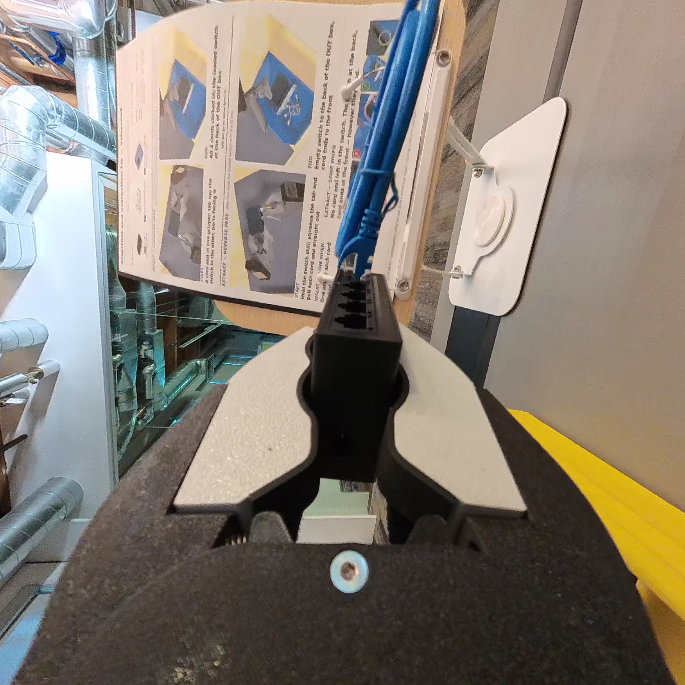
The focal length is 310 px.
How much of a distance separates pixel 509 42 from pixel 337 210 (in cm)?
35.6

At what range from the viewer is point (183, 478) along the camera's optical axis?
0.221 ft

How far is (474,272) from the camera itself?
0.43 meters

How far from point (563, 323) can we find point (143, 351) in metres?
4.62

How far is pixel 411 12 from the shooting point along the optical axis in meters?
0.12

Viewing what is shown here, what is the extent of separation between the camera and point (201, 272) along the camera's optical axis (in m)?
0.38

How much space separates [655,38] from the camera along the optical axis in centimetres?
23.2

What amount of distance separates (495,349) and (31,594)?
3.85 m

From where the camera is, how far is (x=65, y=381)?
2554 mm

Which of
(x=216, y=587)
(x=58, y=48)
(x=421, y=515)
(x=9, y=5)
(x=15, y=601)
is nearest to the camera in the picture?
(x=216, y=587)

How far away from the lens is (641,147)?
23.3 centimetres

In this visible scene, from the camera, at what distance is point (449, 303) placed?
1.648 ft

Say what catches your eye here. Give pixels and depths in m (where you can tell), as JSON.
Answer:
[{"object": "black switch", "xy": [354, 365], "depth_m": 0.087}, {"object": "blue cord", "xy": [388, 138]}, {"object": "instruction sheet", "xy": [230, 150], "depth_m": 0.345}]

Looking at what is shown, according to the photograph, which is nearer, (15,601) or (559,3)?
(559,3)

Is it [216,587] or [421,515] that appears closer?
[216,587]

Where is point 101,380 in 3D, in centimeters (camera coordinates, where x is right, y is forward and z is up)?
(-191.6, 258.7, -31.3)

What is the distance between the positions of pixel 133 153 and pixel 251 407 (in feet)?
1.65

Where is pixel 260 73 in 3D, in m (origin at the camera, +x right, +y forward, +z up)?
(-0.080, 0.322, 0.264)
